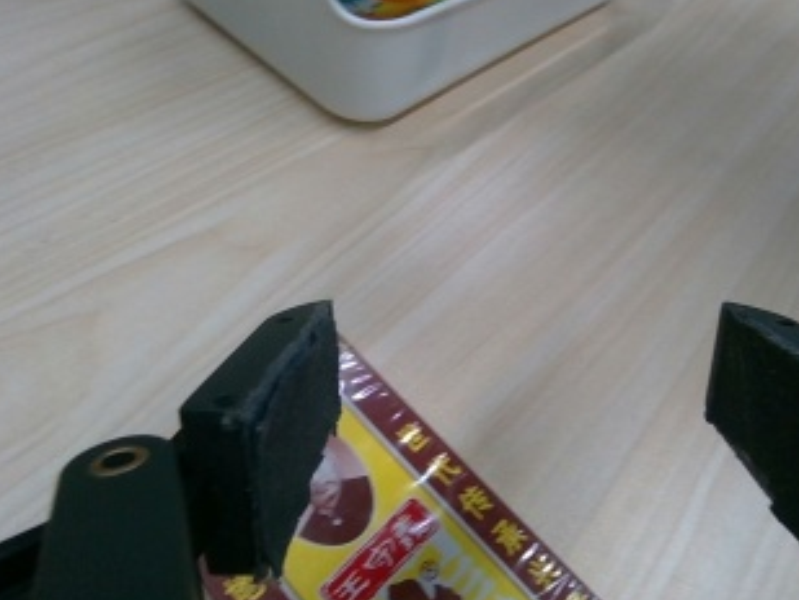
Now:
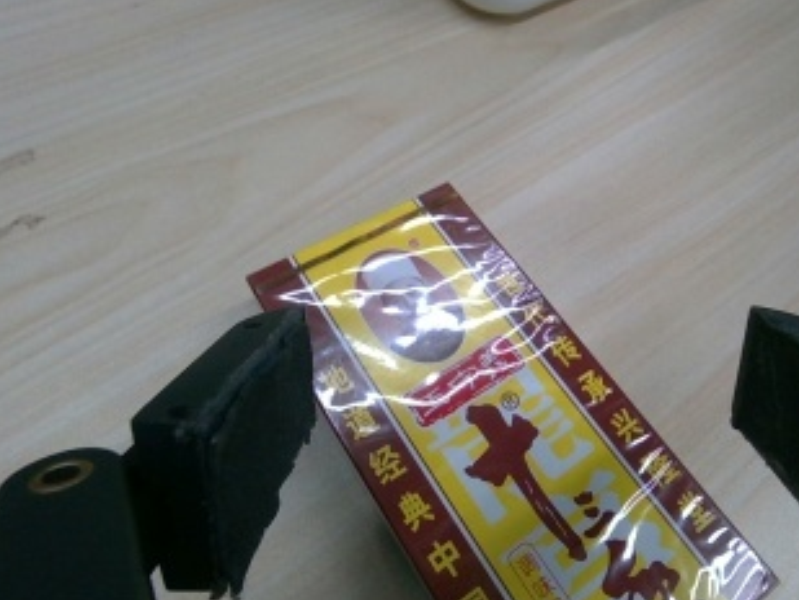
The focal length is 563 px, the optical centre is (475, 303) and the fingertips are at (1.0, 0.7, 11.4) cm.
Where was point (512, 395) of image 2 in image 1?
[430, 564]
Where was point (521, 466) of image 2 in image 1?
out of view
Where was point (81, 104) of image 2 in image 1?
out of view
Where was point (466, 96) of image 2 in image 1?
[343, 213]
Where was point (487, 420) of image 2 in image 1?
[409, 597]
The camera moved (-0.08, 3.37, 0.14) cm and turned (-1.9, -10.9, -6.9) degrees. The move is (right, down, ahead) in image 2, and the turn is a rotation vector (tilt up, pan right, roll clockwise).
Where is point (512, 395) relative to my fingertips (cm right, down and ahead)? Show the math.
Same point in image 1: (430, 564)
Lens distortion: small
With the camera's turn undone = (430, 564) rotated by (1.9, 10.9, 6.9) degrees = (508, 540)
Shift in y = 540 - 395 = 145 px
Pixels from centre = 540 - 303 = 237 px
Depth = (focal length × move down - pixels from centre × move ahead) / shift = (563 × 3.37 - 237 × 0.14) / 145 = (1897.31 - 33.18) / 145 = 1864.13 / 145 = 12.9 cm
Right of the camera = (x - centre x) × depth / focal length = (512 - 475) × 12.9 / 563 = 0.8 cm
Down from the camera = (y - centre y) × depth / focal length = (395 - 303) × 12.9 / 563 = 2.1 cm
From the fingertips = (right, down, depth) - fingertips = (0.8, 2.1, 12.9) - (1.0, 0.7, 11.4) = (-0.2, 1.4, 1.5) cm
Between the fingers? maybe
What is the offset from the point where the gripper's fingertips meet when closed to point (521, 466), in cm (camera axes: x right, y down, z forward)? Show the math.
Same point in image 1: out of view, so can't triangulate
Depth ≈ 11.9 cm
Right of the camera = (x - centre x) × depth / focal length = (521 - 475) × 11.9 / 563 = 1.0 cm
Down from the camera = (y - centre y) × depth / focal length = (466 - 303) × 11.9 / 563 = 3.4 cm
From the fingertips = (right, down, depth) - fingertips = (1.0, 3.4, 11.9) - (1.0, 0.7, 11.4) = (0.0, 2.7, 0.5) cm
Between the fingers? no
